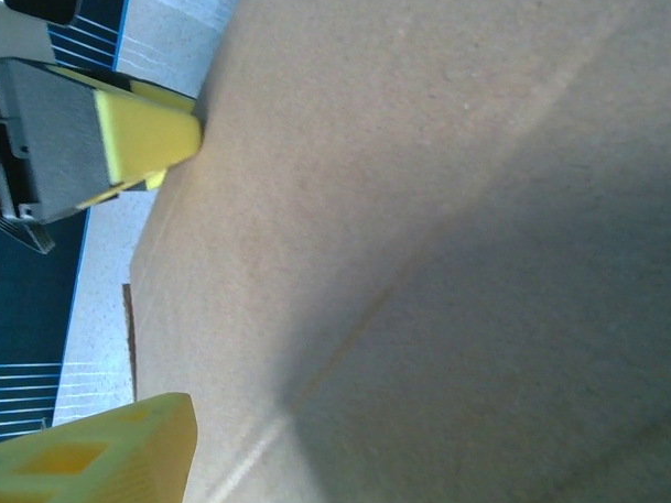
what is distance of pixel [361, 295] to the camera 9.1 cm
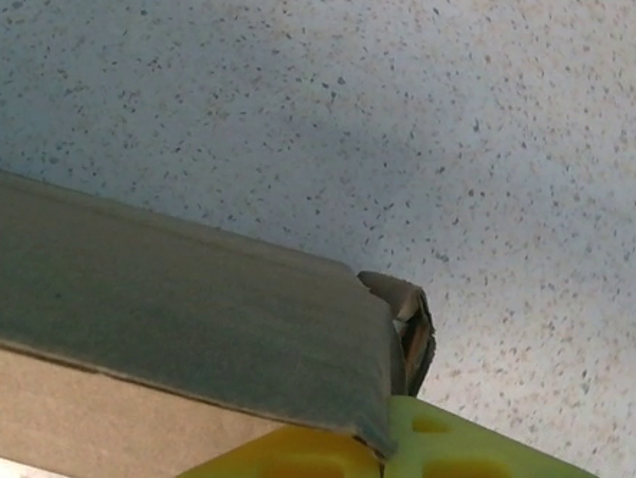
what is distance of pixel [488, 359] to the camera 28.6 cm
